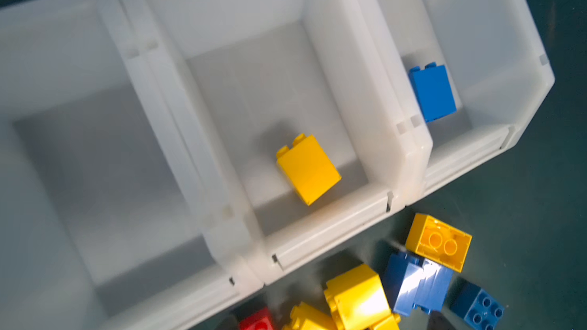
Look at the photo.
Would you say the yellow lego at pixel (307, 167) is wider than 1.6 cm?
Yes

From the camera's view, compared with the yellow lego at pixel (307, 167), is the blue lego at pixel (433, 92) right or left?
right

Is the blue lego at pixel (433, 92) located up or down from the yellow lego at pixel (307, 167), as seen in the picture?
up

